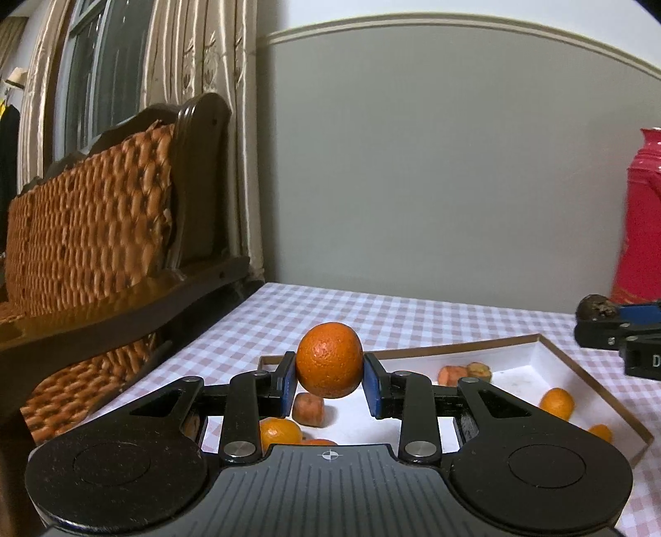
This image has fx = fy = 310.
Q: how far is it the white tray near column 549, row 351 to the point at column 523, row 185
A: roughly 0.317 m
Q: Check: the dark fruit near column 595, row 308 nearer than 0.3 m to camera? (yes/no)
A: yes
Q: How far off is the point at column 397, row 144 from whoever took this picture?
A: roughly 0.514 m
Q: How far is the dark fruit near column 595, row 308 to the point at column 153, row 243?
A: roughly 0.603 m
